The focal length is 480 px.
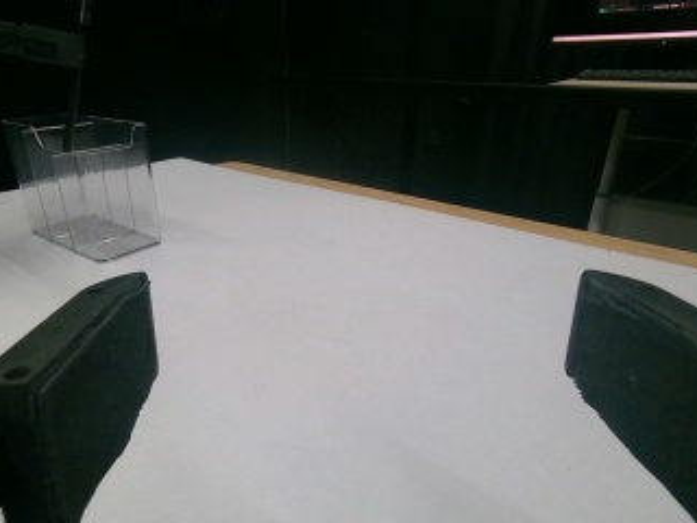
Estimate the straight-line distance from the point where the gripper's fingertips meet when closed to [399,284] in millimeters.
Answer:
231

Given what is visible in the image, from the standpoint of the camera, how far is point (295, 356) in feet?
0.844

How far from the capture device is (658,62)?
151.0 centimetres

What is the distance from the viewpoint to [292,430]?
0.678 feet

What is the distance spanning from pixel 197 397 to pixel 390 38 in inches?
65.28

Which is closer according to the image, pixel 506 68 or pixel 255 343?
pixel 255 343

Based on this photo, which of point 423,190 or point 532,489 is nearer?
point 532,489

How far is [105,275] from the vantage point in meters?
0.343

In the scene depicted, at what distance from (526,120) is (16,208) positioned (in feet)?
5.982

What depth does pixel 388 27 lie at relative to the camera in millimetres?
1628

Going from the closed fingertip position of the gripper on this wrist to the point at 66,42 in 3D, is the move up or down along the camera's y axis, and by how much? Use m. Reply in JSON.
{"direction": "up", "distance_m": 0.172}

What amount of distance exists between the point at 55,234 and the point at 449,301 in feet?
1.066

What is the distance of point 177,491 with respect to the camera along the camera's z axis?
0.573ft

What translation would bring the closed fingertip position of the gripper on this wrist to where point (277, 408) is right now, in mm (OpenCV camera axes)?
(-34, 62, 106)

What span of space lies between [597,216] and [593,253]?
4.598 feet

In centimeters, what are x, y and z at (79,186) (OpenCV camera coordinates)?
(-20.5, -5.7, 34.7)

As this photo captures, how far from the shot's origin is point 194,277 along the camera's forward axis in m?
0.341

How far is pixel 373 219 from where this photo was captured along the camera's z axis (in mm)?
476

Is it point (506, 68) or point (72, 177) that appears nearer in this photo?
point (72, 177)

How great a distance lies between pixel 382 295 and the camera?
0.327 metres

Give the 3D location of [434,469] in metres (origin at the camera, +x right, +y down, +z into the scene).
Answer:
(0.034, 0.083, 0.191)

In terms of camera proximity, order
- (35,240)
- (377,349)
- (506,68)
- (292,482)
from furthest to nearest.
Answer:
(506,68) > (35,240) > (377,349) > (292,482)

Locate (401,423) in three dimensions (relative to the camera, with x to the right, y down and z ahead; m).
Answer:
(0.024, 0.073, 0.214)

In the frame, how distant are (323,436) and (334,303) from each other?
0.120 m

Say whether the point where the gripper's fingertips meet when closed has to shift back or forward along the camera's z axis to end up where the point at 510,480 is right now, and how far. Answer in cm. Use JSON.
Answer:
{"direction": "forward", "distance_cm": 7.5}

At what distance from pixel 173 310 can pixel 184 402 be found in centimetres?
9.3

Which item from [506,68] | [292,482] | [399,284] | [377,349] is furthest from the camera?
[506,68]
